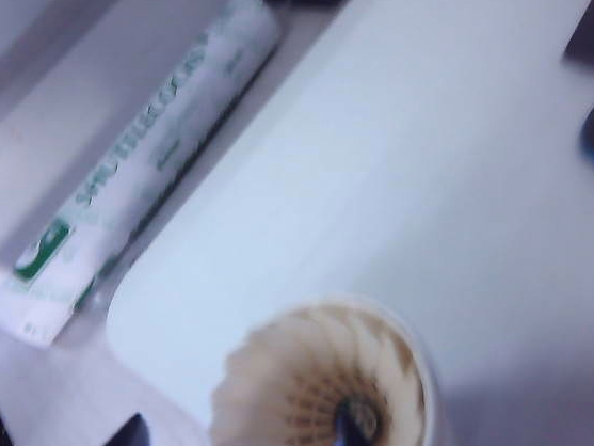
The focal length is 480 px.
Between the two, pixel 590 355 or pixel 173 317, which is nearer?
pixel 590 355

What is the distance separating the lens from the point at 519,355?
0.695 ft

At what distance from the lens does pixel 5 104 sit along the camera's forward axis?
1.547ft

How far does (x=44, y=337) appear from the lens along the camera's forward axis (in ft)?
1.388

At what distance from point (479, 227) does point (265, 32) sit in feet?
1.171

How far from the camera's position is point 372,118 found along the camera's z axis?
13.25 inches

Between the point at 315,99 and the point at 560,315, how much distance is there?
0.772ft

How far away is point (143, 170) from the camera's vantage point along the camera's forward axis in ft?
1.494

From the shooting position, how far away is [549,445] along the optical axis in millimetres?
190

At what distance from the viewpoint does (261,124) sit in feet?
1.281

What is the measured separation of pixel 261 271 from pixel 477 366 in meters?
0.140

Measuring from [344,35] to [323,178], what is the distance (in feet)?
0.490

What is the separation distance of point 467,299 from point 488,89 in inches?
5.59

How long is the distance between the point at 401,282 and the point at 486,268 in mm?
43

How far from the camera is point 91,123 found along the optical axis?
0.533m

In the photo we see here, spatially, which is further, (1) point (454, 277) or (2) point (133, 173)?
(2) point (133, 173)

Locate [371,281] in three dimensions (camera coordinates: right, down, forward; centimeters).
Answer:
(4.1, 3.2, 26.7)

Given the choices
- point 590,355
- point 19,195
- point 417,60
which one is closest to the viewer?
point 590,355

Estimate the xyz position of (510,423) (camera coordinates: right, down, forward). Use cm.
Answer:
(8.7, 8.2, 20.0)

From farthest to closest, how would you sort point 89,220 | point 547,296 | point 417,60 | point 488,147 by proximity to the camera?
1. point 89,220
2. point 417,60
3. point 488,147
4. point 547,296

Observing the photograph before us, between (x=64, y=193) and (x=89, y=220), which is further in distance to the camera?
(x=64, y=193)

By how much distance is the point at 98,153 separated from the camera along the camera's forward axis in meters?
0.548

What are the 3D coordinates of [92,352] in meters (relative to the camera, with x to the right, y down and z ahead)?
(-0.179, 0.113, 0.422)
